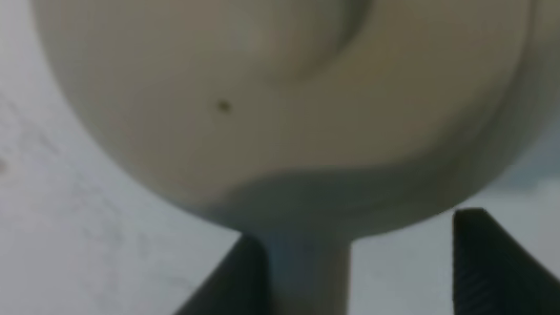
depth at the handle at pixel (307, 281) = 10.6 cm
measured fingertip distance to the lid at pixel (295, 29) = 4.6 cm
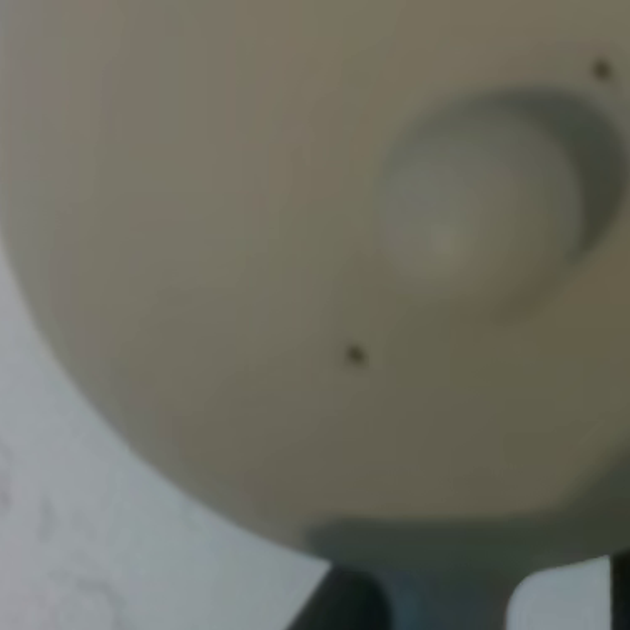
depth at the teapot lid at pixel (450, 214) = 7.9 cm
